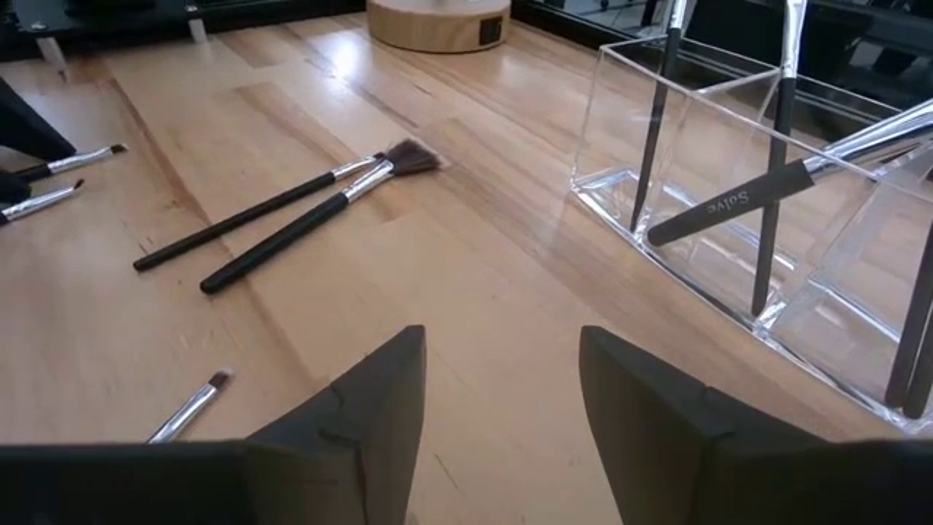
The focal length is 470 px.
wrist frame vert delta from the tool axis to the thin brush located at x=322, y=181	0.8 cm up
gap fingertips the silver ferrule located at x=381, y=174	18.0 cm
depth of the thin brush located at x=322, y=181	25.7 cm
